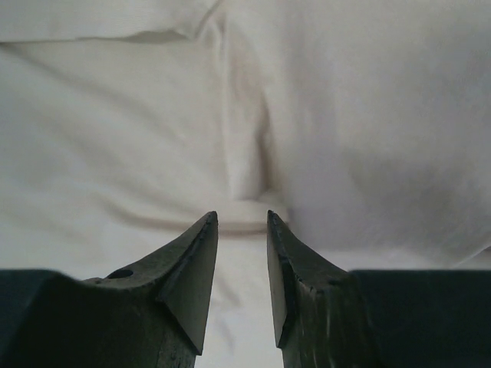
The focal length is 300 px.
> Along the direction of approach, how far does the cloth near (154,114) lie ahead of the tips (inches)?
In the pointing direction, the distance still to close between the jaws and the cloth near (154,114) is 2.6 in.
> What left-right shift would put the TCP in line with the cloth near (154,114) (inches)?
The TCP must translate sideways to align with the cloth near (154,114), by 2.1 in to the left.
